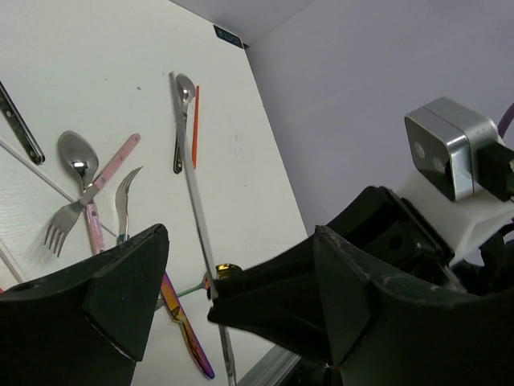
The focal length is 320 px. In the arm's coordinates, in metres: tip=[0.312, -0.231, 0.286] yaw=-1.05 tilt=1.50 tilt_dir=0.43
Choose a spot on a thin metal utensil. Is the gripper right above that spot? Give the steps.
Thin metal utensil: at (30, 148)
Spot straight below the gripper: (18, 309)
Gap right in the picture ≈ -0.049 m (as if seen from straight overhead; perspective puts the point's pixel right of the landing spot)
Gap up in the picture ≈ 0.157 m
Picture right, in the arm's axes = (cos(yaw), sin(yaw)) = (cos(-1.05), sin(-1.05)) = (0.498, -0.867)
Picture up, in the arm's axes = (-sin(yaw), cos(yaw)) = (0.867, 0.498)
Move = gap right * picture right + gap up * picture up = -0.049 * (0.498, -0.867) + 0.157 * (0.867, 0.498) = (0.112, 0.121) m
Target = tip + move = (0.312, -0.231) + (0.112, 0.121) = (0.424, -0.110) m
Length of the move = sqrt(0.112^2 + 0.121^2) = 0.165 m
Lined up (within 0.02 m)? 0.165 >= 0.02, so no
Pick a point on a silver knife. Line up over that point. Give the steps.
Silver knife: at (193, 189)
Spot straight below the gripper: (18, 309)
Gap right in the picture ≈ 0.181 m
Gap up in the picture ≈ 0.225 m
Picture right, in the arm's axes = (cos(yaw), sin(yaw)) = (cos(-1.05), sin(-1.05)) = (0.498, -0.867)
Picture up, in the arm's axes = (-sin(yaw), cos(yaw)) = (0.867, 0.498)
Move = gap right * picture right + gap up * picture up = 0.181 * (0.498, -0.867) + 0.225 * (0.867, 0.498) = (0.285, -0.045) m
Target = tip + move = (0.312, -0.231) + (0.285, -0.045) = (0.597, -0.276) m
Length of the move = sqrt(0.285^2 + (-0.045)^2) = 0.289 m
Lined up before moving (within 0.02 m)? 0.289 >= 0.02, so no
